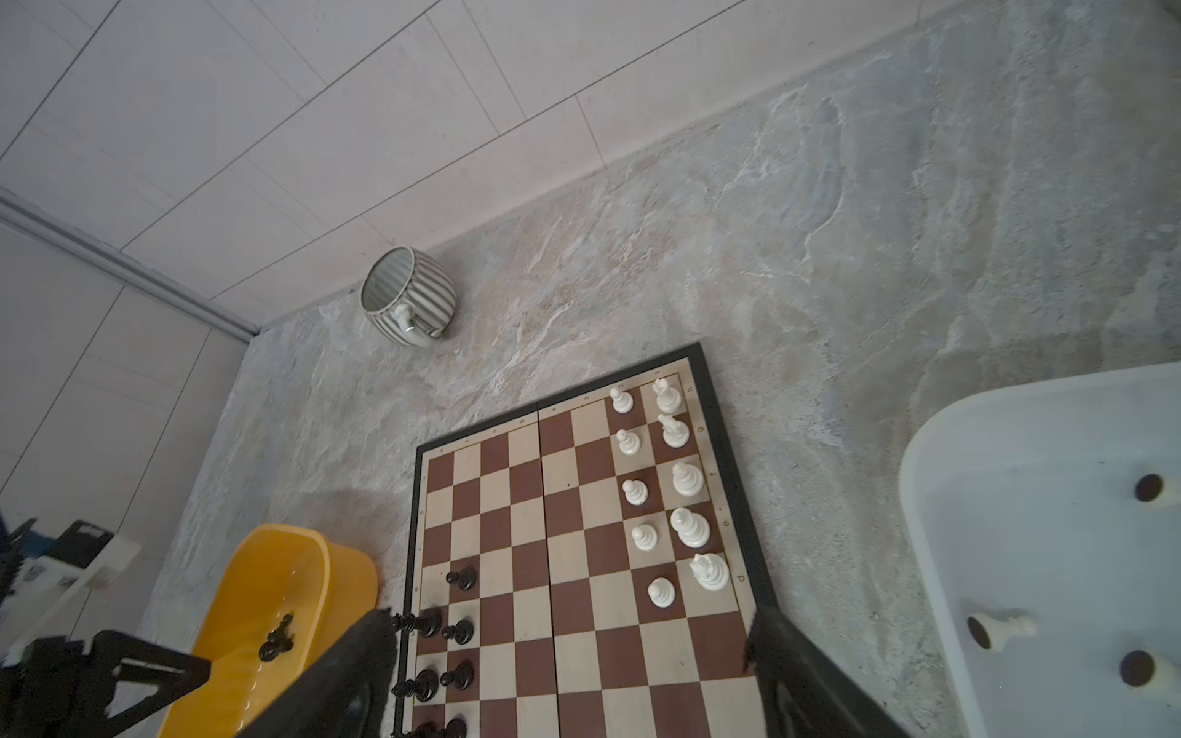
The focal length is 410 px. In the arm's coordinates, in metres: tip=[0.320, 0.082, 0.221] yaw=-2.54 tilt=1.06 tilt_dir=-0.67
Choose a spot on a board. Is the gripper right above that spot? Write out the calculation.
Board: at (592, 662)
Where the gripper would land: (717, 645)
Error right in the picture: about -0.081 m
Error up in the picture: about -0.008 m
Picture right, in the arm's axes = (cos(yaw), sin(yaw)) = (cos(-2.54), sin(-2.54)) = (-0.824, -0.566)
Picture up, in the arm's axes = (-sin(yaw), cos(yaw)) = (0.566, -0.824)
Move = error right * picture right + error up * picture up = -0.081 * (-0.824, -0.566) + (-0.008) * (0.566, -0.824) = (0.062, 0.052) m
Goal = tip + move = (0.320, 0.082) + (0.062, 0.052) = (0.382, 0.134) m
Length of the move = sqrt(0.062^2 + 0.052^2) = 0.081 m
Lined up (within 0.02 m)? 0.081 >= 0.02, so no
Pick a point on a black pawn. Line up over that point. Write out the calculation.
Black pawn: at (461, 631)
Where the gripper would land: (717, 645)
Error right in the picture: about -0.185 m
Error up in the picture: about 0.012 m
Picture right, in the arm's axes = (cos(yaw), sin(yaw)) = (cos(-2.54), sin(-2.54)) = (-0.824, -0.566)
Picture up, in the arm's axes = (-sin(yaw), cos(yaw)) = (0.566, -0.824)
Move = error right * picture right + error up * picture up = -0.185 * (-0.824, -0.566) + 0.012 * (0.566, -0.824) = (0.159, 0.095) m
Goal = tip + move = (0.320, 0.082) + (0.159, 0.095) = (0.479, 0.177) m
Length of the move = sqrt(0.159^2 + 0.095^2) = 0.185 m
Lined up before moving (within 0.02 m)? 0.185 >= 0.02, so no
